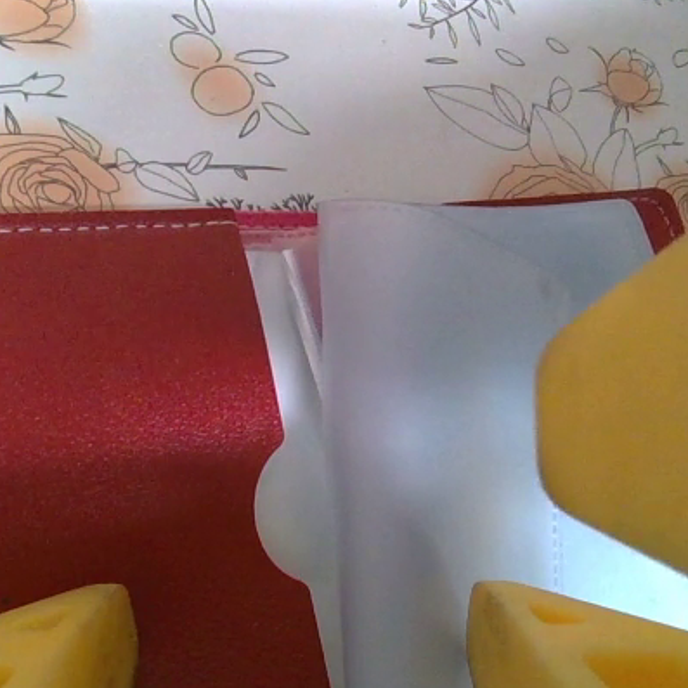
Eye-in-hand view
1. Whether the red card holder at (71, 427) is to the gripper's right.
no
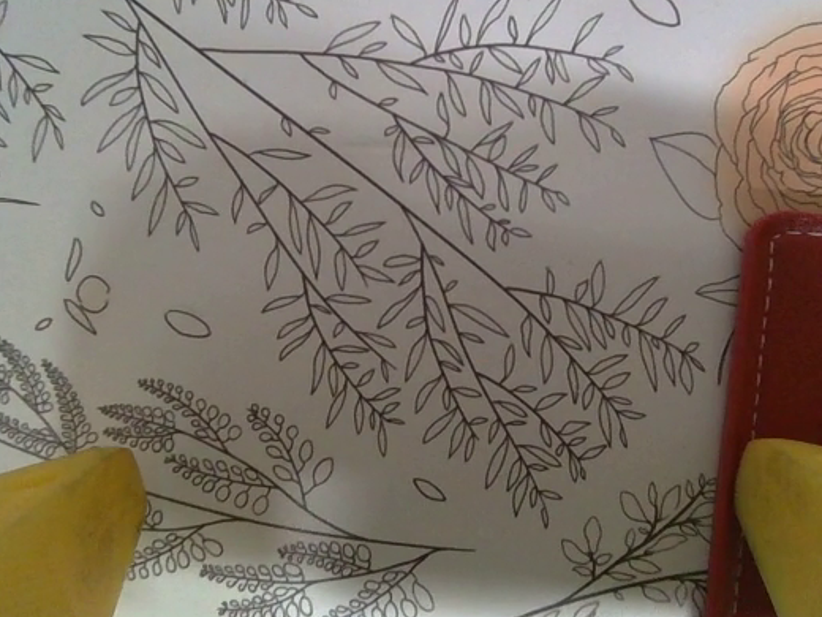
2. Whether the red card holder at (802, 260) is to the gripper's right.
yes
